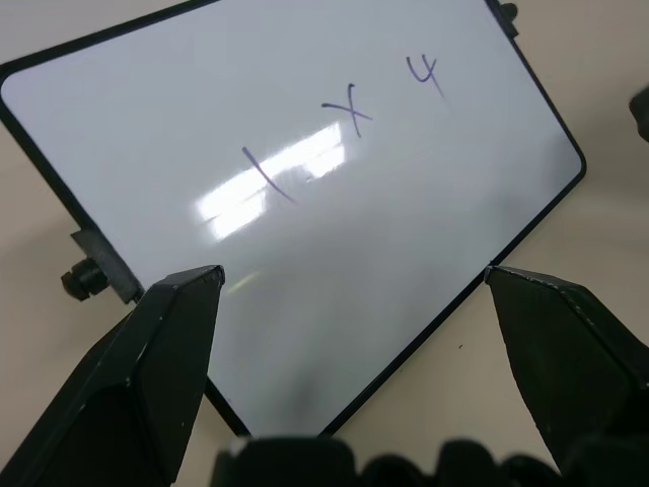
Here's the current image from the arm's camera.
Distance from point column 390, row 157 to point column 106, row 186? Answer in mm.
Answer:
approximately 137 mm
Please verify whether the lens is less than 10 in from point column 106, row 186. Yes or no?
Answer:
yes
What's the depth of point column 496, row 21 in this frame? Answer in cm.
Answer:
approximately 26.8 cm
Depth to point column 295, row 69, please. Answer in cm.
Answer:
approximately 20.3 cm
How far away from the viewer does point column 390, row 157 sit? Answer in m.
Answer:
approximately 0.215 m
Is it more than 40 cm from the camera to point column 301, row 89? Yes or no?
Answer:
no
